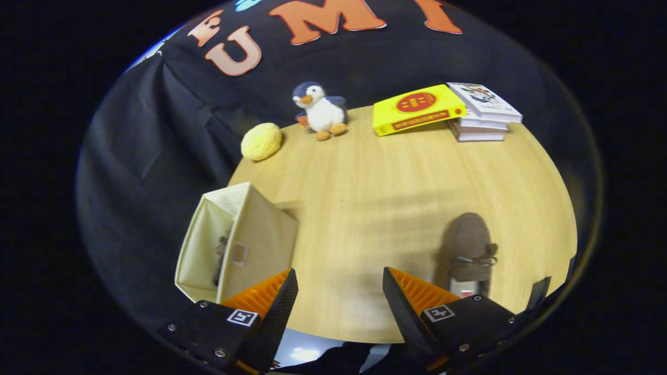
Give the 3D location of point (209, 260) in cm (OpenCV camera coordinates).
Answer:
(-29.8, 19.1, 32.2)

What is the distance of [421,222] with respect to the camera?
30.2 cm

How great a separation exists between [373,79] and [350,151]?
1.250 ft

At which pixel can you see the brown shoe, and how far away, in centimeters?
(468, 248), 18.2 centimeters

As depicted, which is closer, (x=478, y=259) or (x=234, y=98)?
(x=478, y=259)

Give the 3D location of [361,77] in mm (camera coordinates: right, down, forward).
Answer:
(105, -487, 565)

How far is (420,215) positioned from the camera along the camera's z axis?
311 mm

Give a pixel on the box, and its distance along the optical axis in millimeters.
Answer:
(237, 242), 225 millimeters

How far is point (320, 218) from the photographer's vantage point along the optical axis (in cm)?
39.2

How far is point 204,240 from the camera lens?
12.84 inches

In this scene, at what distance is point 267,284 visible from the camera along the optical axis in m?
0.104

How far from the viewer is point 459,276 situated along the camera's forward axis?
161mm

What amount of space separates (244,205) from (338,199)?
0.213 meters

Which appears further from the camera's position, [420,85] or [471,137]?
[420,85]

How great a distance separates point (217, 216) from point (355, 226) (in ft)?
1.102

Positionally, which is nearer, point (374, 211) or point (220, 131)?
point (374, 211)

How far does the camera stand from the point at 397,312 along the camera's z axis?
84mm

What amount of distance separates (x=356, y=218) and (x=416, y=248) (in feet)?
0.454

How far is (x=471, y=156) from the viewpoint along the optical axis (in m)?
0.334
